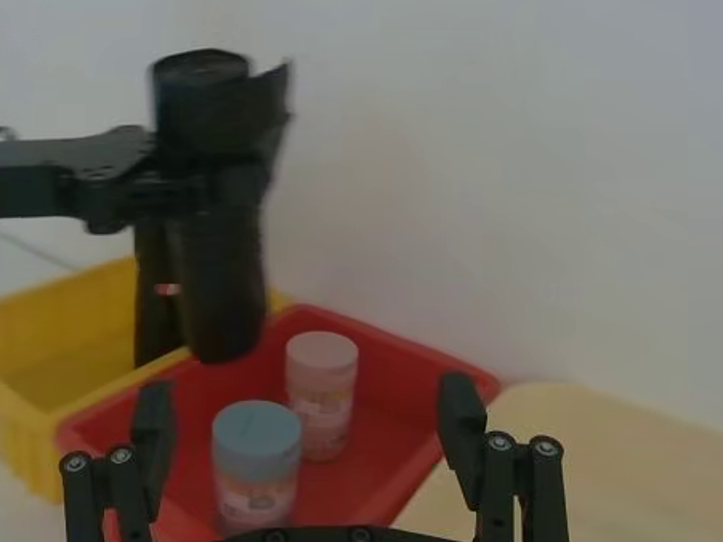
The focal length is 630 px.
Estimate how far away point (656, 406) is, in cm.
39.7
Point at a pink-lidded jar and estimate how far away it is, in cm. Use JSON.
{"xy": [321, 361], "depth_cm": 42.2}
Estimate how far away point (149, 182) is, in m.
0.268
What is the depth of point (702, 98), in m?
0.342
